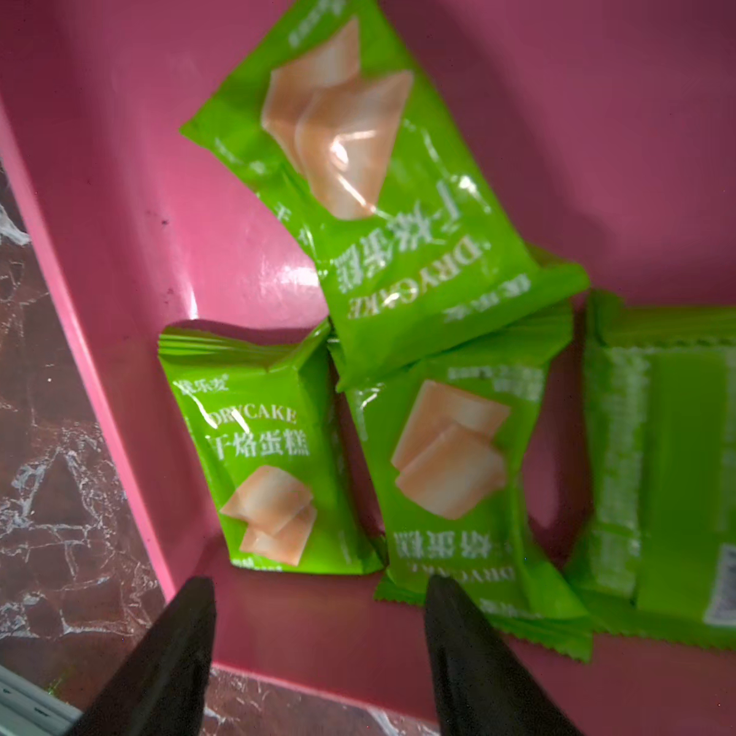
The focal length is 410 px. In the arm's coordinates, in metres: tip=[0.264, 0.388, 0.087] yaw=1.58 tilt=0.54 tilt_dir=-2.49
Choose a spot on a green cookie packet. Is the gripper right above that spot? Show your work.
Green cookie packet: at (251, 394)
Where the gripper would land: (350, 547)
Offset right in the image ≈ -0.023 m
Offset up in the image ≈ 0.042 m
Image right, in the arm's axes = (cos(yaw), sin(yaw)) = (cos(1.58), sin(1.58)) = (-0.009, 1.000)
Image up, in the arm's axes = (-sin(yaw), cos(yaw)) = (-1.000, -0.009)
Move = offset right × image right + offset up × image up = -0.023 × (-0.009, 1.000) + 0.042 × (-1.000, -0.009) = (-0.042, -0.023) m
Target = tip + move = (0.264, 0.388) + (-0.042, -0.023) = (0.222, 0.365) m
Distance to move = √((-0.042)² + (-0.023)²) = 0.048 m
Lined up (within 0.02 m)? 0.048 ≥ 0.02, so no
